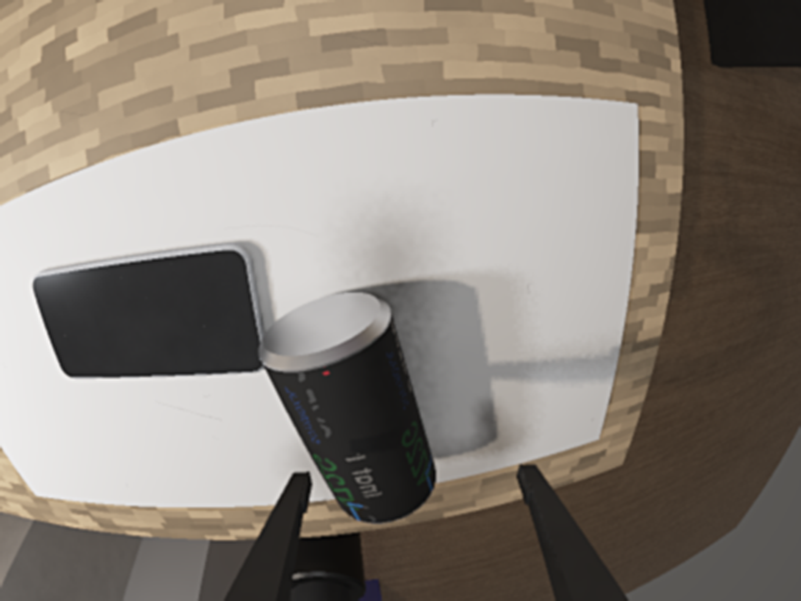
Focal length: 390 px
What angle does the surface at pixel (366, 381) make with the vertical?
62 deg
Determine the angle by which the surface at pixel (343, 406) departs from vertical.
86 deg
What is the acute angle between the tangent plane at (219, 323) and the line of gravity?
90 deg
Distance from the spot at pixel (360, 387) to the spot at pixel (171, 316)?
11.9 cm
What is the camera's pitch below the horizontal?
66 deg
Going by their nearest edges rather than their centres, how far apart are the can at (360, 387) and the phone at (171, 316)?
1.3 cm
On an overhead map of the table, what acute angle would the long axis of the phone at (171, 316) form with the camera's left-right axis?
2 deg
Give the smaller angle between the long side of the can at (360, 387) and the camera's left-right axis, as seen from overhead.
76 deg
